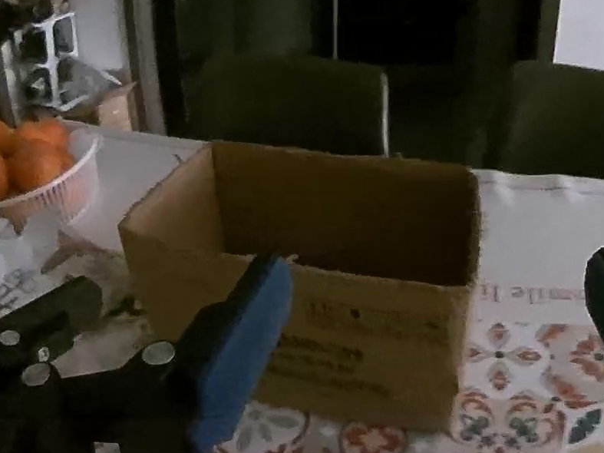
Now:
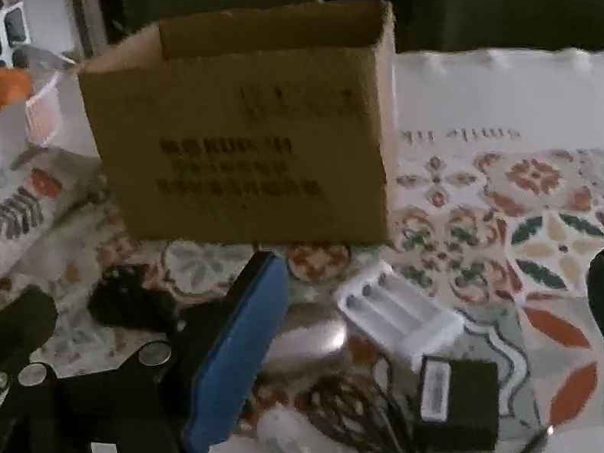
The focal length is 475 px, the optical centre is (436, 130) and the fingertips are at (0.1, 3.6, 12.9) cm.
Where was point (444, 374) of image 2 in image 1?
out of view
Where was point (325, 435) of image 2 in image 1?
out of view
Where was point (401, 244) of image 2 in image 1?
[458, 433]
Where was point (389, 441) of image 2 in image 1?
out of view
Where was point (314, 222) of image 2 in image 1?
[373, 410]
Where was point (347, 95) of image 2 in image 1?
[432, 327]
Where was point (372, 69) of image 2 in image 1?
[465, 306]
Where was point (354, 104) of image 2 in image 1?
[438, 336]
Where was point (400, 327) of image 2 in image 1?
out of view
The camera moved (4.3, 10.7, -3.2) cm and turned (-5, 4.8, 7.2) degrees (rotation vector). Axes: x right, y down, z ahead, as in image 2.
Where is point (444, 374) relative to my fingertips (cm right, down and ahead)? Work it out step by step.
In image 1: out of view, so can't triangulate
Depth by eye ≈ 21.6 cm
Right of the camera ≈ 0.4 cm
Down from the camera ≈ 12.3 cm
Offset = (right, down, depth) - fingertips = (0.4, 12.3, 21.6) - (0.1, 3.6, 12.9) = (0.3, 8.7, 8.7) cm
Between the fingers? no
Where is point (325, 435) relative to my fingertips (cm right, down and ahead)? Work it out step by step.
In image 1: out of view, so can't triangulate
Depth by eye ≈ 18.9 cm
Right of the camera ≈ -5.3 cm
Down from the camera ≈ 14.6 cm
Offset = (right, down, depth) - fingertips = (-5.3, 14.6, 18.9) - (0.1, 3.6, 12.9) = (-5.4, 11.0, 6.0) cm
Between the fingers? no
